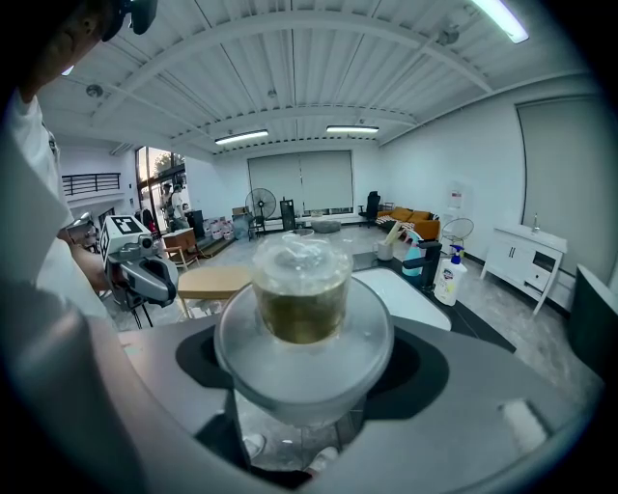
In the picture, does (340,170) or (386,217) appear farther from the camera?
(340,170)

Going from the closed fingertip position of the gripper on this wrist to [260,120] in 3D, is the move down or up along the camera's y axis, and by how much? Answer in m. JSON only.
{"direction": "up", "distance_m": 2.521}

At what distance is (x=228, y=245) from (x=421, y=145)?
19.032 feet

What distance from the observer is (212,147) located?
3.525 metres

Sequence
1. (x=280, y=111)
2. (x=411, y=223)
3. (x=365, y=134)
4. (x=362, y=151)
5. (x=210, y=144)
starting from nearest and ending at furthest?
(x=280, y=111) < (x=411, y=223) < (x=210, y=144) < (x=365, y=134) < (x=362, y=151)

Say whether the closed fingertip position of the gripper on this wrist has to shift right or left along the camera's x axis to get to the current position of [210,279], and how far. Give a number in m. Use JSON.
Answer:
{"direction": "left", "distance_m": 0.998}

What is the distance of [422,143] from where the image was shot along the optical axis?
2541 mm

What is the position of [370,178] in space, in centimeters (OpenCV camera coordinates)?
(216.5, -233.8, 470.3)

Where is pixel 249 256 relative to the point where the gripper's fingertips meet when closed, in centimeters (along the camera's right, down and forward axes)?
(-132.8, 22.4, 302.0)

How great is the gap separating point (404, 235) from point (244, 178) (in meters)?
5.177

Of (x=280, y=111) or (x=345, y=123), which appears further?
(x=345, y=123)

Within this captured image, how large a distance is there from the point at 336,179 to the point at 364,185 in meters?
1.018

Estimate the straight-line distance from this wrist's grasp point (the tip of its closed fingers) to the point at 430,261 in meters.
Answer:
0.558

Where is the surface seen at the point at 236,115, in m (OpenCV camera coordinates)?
(-1.466, -2.583, 2.176)

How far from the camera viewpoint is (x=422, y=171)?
2.799 m

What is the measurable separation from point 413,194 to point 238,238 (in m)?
5.321

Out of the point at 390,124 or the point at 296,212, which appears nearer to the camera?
the point at 390,124

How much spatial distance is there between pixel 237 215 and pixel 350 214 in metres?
3.817

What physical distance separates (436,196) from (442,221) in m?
0.574

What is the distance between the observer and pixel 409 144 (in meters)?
2.954

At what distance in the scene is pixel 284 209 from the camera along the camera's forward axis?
4249 millimetres

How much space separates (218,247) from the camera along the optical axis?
141.09 inches

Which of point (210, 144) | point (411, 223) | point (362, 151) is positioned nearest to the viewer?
point (411, 223)

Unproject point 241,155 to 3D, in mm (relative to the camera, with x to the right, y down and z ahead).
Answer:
(-2302, -3016, 4295)

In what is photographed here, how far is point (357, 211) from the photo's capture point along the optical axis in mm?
5101

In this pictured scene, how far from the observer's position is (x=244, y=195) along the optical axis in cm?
473.4

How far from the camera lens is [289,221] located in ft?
14.407
